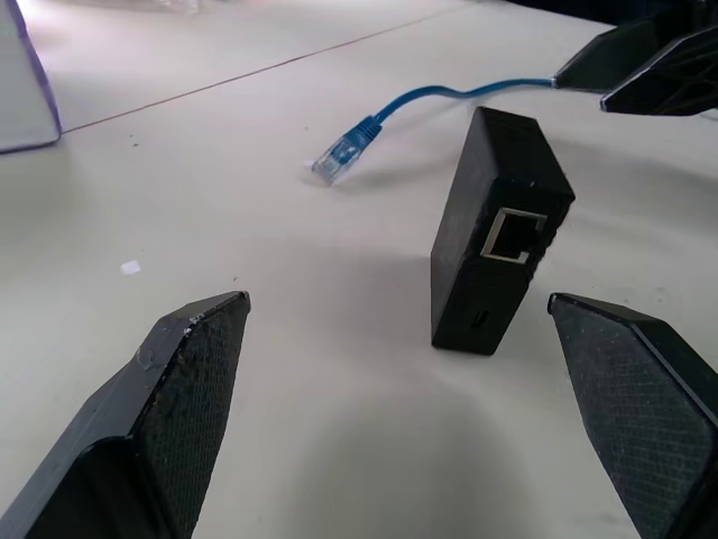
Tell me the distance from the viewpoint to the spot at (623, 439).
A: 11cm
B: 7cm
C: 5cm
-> B: 7cm
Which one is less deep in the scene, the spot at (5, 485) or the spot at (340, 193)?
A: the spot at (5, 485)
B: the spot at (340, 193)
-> A: the spot at (5, 485)
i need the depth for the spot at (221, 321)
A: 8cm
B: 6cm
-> A: 8cm
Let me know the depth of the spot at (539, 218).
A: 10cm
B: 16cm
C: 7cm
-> A: 10cm
